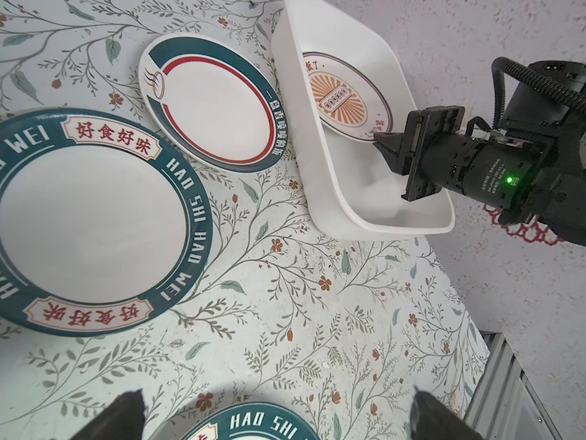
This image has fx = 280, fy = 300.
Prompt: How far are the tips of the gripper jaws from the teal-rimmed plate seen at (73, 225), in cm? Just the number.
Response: 21.7

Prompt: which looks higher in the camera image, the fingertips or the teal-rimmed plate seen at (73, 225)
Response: the teal-rimmed plate seen at (73, 225)

